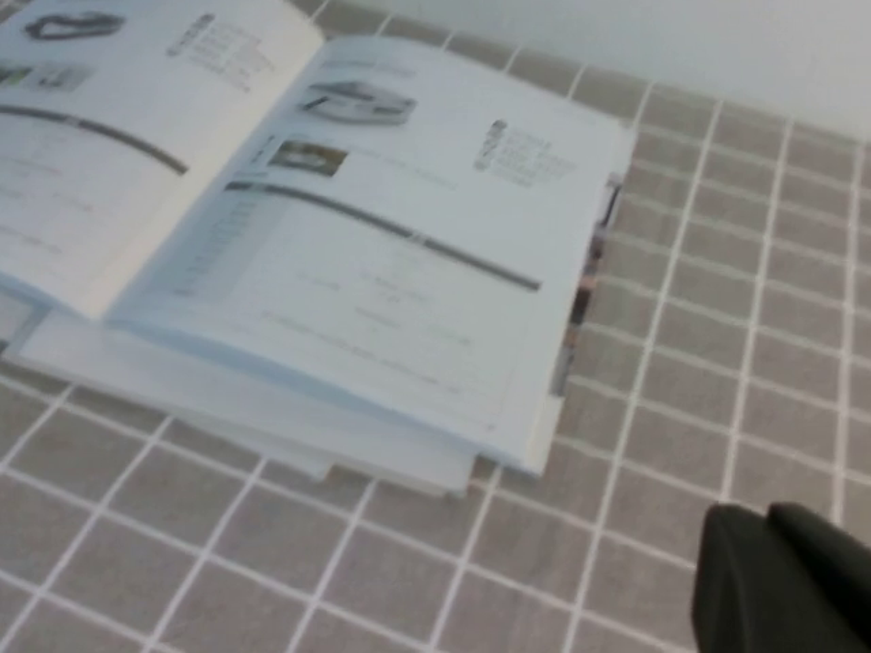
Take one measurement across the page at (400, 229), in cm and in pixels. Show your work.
True size ≈ 19.1 cm
Edges: (238, 173), (573, 289)
Size in pixels = sqrt((573 - 238)^2 + (289 - 173)^2) = 355 px
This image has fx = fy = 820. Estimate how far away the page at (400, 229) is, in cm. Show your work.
Distance from the camera = focal length * true size / size in pixels = 820 * 19.1 / 355 = 44.1 cm
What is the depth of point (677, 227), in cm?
48.3
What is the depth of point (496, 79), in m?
0.537
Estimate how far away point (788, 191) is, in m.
0.514
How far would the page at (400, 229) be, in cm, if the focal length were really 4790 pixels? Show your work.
Distance from the camera = focal length * true size / size in pixels = 4790 * 19.1 / 355 = 257.7 cm
